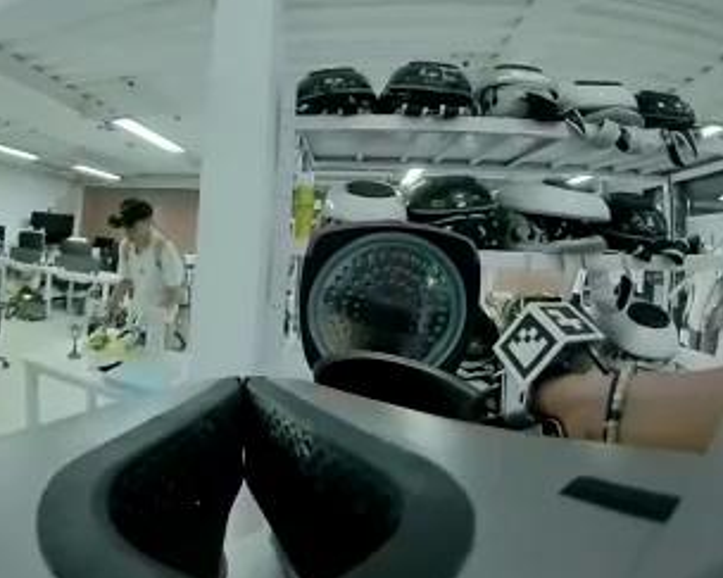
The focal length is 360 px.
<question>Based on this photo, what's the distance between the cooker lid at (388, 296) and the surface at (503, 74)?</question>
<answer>Somewhere around 1.1 metres.</answer>
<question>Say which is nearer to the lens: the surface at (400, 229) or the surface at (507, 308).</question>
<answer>That would be the surface at (400, 229).</answer>
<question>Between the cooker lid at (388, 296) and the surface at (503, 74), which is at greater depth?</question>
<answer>the surface at (503, 74)</answer>
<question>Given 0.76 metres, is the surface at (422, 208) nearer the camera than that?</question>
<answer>No.</answer>
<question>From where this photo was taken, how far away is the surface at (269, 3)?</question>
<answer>0.9 metres, roughly.</answer>
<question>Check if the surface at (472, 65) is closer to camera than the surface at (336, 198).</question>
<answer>No.</answer>
